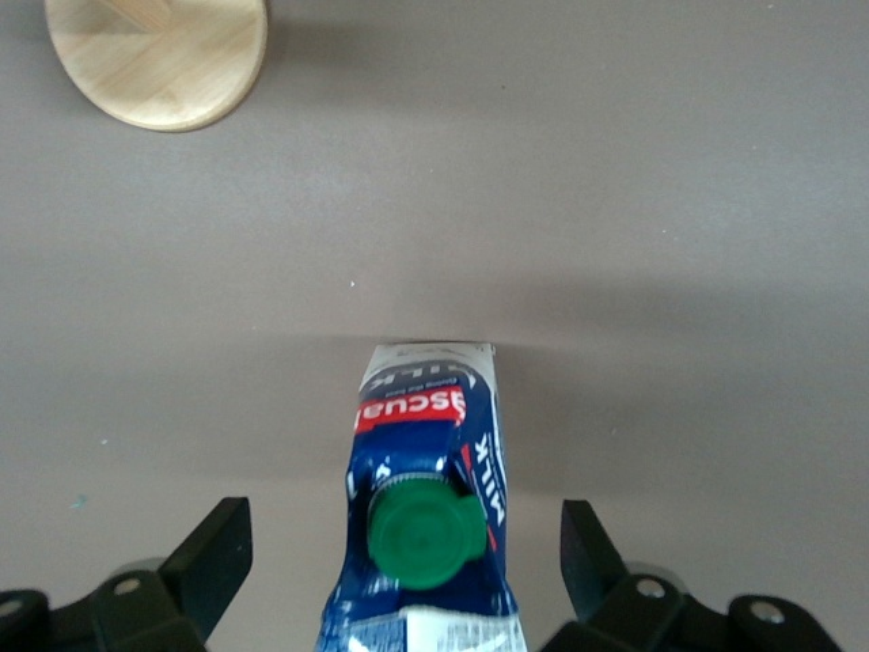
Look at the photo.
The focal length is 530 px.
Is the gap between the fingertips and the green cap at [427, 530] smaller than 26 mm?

Yes.

